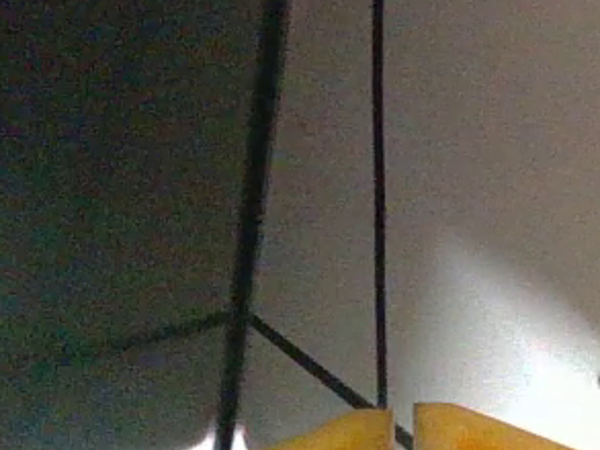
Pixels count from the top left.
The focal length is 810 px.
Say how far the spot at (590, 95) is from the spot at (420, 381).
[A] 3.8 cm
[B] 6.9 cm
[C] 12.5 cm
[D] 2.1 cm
[B]
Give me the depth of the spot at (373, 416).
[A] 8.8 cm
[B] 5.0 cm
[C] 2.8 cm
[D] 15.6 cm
[A]
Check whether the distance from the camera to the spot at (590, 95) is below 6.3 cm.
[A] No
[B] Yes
[A]
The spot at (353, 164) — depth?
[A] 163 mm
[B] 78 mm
[A]
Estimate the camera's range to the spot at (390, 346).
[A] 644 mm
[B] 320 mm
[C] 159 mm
[C]
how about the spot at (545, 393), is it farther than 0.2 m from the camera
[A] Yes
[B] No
[B]
